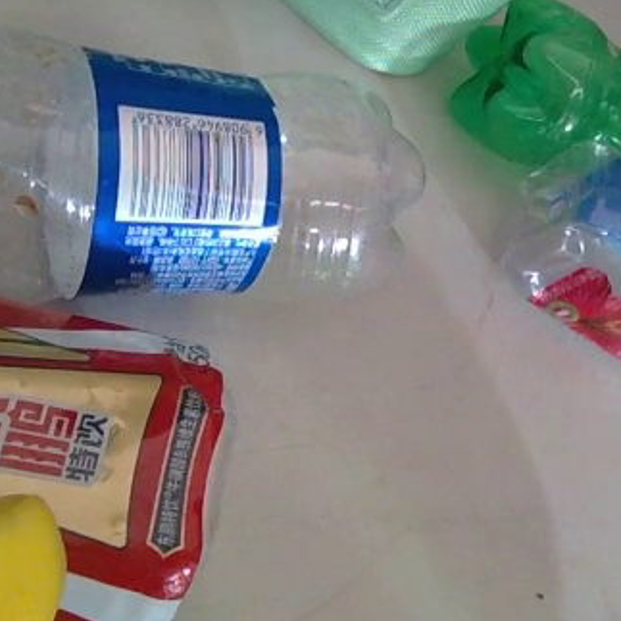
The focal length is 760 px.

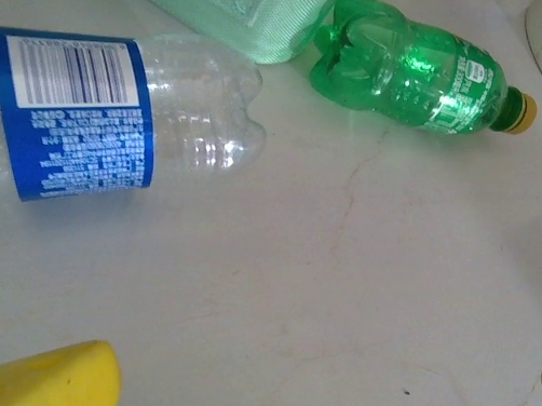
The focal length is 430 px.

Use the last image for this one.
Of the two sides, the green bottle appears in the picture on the right.
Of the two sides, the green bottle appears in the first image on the right.
